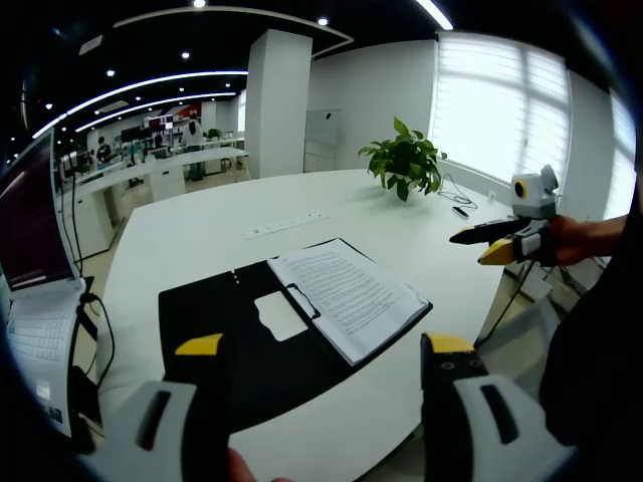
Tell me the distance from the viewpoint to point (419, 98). ~200.1 cm
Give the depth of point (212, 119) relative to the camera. ~583.1 cm
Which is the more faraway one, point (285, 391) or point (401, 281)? point (401, 281)
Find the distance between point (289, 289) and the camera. ~40.5 cm
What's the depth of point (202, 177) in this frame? ~395.8 cm
